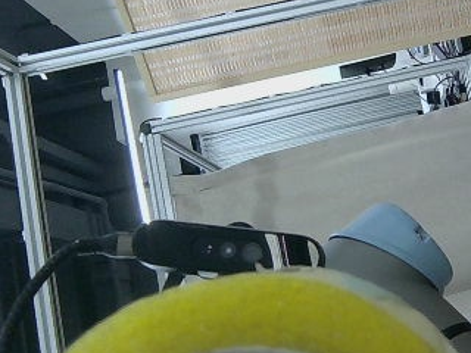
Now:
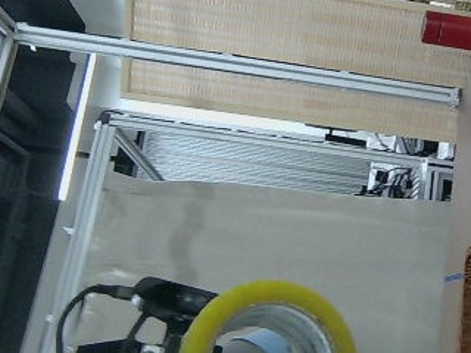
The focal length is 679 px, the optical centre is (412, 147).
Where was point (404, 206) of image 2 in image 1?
[464, 110]
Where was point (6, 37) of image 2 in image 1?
[13, 74]
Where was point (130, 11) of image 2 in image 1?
[126, 15]
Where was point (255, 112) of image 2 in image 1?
[285, 70]
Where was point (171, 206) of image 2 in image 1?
[241, 189]
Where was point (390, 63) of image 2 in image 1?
out of view
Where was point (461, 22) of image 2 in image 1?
out of view
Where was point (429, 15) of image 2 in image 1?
out of view
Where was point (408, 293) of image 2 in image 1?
out of view
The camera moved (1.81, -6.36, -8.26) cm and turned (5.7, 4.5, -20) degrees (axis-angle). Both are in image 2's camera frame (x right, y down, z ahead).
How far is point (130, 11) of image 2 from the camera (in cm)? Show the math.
Match in image 1: (126, 15)
Lens distortion: small
Corrected for the turn = (126, 15) rotated by (-5.7, -4.5, 20) degrees = (122, -20)
Disparity in y = -20 − 11 = -31 px
Pixels from centre = -20 − 147 = -167 px
Depth = (focal length × move down − pixels from centre × move ahead) / disparity = (679 × (-6.36) − (-167) × (-8.26)) / (-31) = (-4318.44 − 1379.42) / (-31) = -5697.86 / (-31) = 183.8 cm
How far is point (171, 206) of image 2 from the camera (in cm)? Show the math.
Match in image 1: (241, 189)
Lens distortion: small
Corrected for the turn = (241, 189) rotated by (-5.7, -4.5, 20) degrees = (167, 185)
Disparity in y = 185 − 206 = -21 px
Pixels from centre = 185 − 147 = 38 px
Depth = (focal length × move down − pixels from centre × move ahead) / disparity = (679 × (-6.36) − 38 × (-8.26)) / (-21) = (-4318.44 − (-313.88)) / (-21) = -4004.56 / (-21) = 190.7 cm
